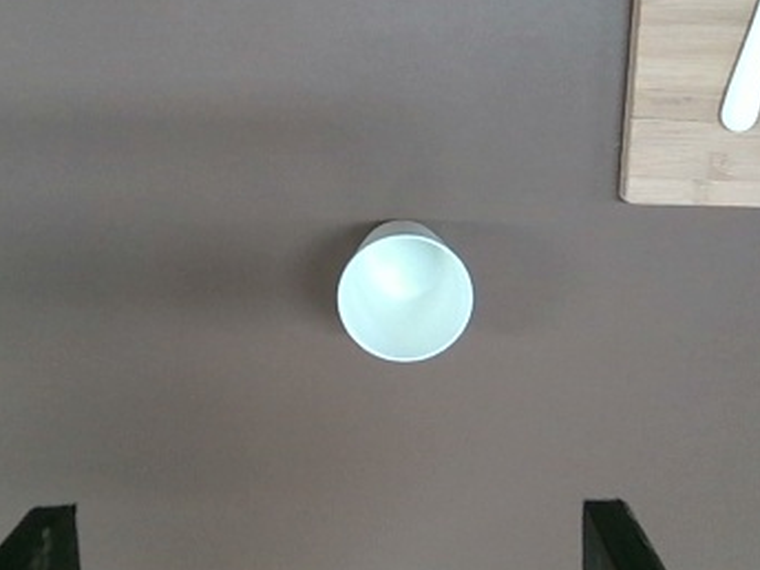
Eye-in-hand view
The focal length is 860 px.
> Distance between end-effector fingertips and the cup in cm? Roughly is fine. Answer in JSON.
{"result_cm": 40}
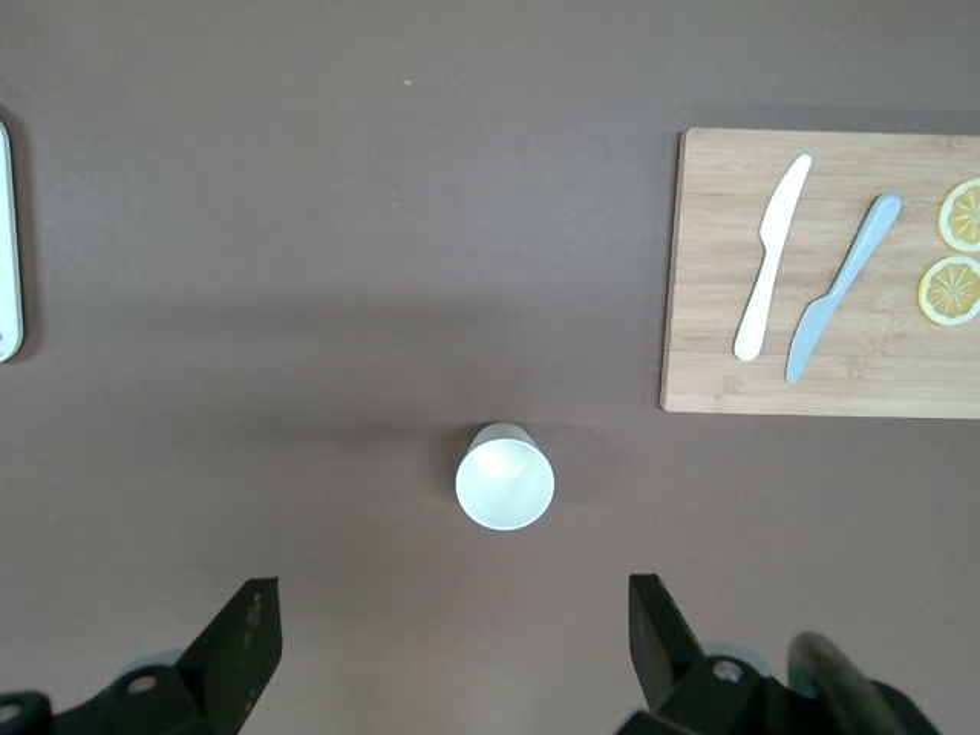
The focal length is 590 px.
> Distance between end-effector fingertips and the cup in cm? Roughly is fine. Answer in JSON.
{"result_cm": 37}
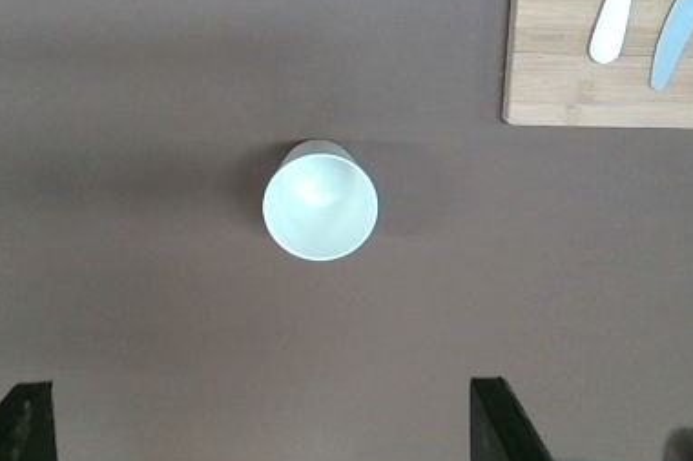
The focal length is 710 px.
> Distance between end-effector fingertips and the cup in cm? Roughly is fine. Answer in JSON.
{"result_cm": 38}
